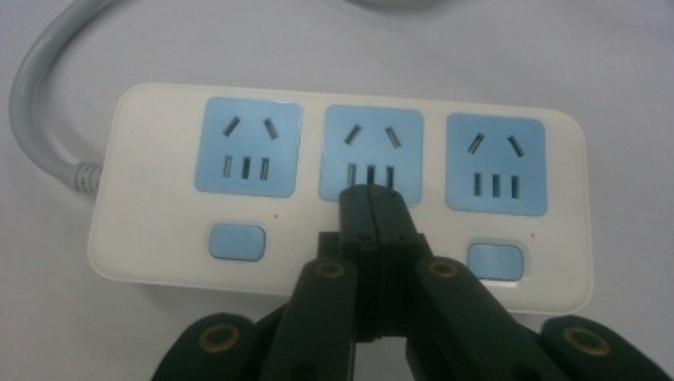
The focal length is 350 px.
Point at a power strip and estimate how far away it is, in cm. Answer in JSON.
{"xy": [232, 161], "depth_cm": 11.8}
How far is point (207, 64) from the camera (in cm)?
15.7
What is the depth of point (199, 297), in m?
0.138
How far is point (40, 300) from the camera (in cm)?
13.8
